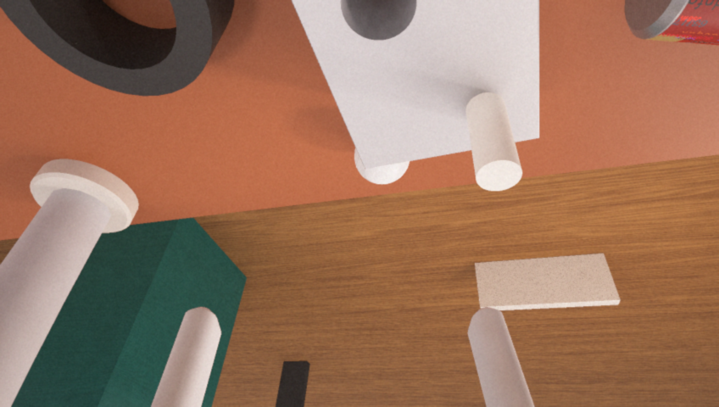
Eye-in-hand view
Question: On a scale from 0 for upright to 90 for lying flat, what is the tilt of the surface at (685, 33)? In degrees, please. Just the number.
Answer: 57

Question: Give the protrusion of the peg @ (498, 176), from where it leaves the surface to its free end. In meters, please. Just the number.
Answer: 0.050

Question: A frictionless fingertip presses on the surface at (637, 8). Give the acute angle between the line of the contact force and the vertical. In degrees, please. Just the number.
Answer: 90

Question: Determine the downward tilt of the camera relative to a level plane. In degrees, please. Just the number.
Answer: 40

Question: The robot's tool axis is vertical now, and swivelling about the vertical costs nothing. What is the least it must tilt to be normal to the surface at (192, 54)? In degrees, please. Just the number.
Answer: 0

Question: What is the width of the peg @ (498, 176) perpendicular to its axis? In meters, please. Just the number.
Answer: 0.020

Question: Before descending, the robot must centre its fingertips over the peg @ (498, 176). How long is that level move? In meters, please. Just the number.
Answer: 0.071

